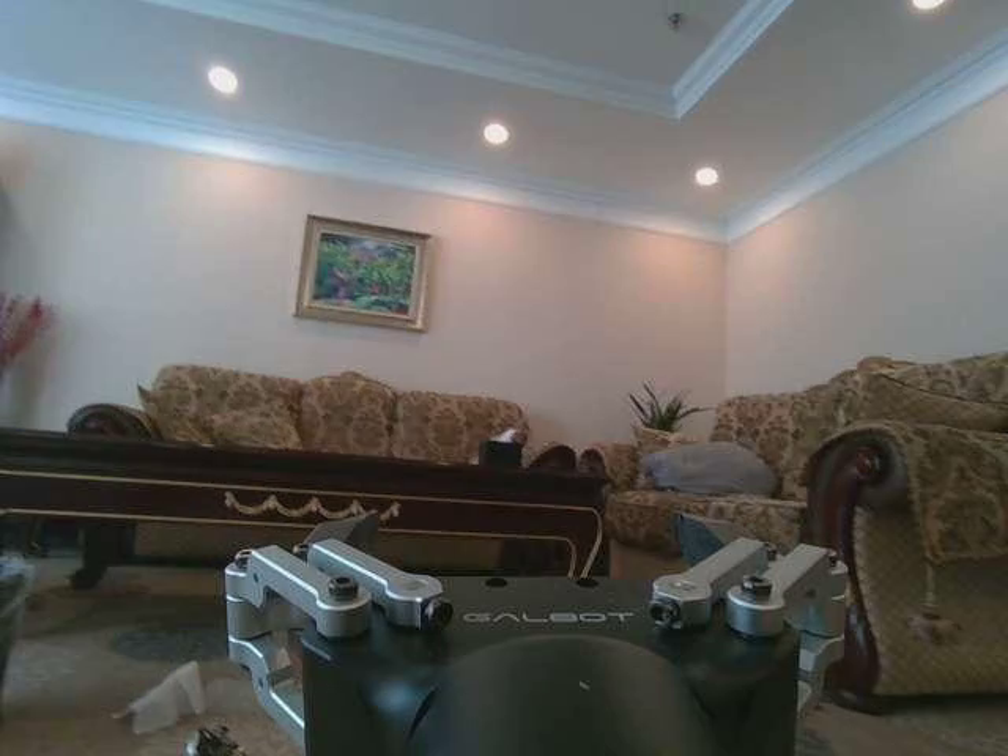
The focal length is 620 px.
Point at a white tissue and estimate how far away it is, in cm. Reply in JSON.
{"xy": [166, 696], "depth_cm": 110.5}
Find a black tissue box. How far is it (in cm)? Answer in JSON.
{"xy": [504, 449], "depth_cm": 203.9}
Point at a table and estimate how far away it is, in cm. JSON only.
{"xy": [317, 490], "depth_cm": 170.2}
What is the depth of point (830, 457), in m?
1.56
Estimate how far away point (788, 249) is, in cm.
405.1
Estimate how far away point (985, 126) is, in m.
2.81
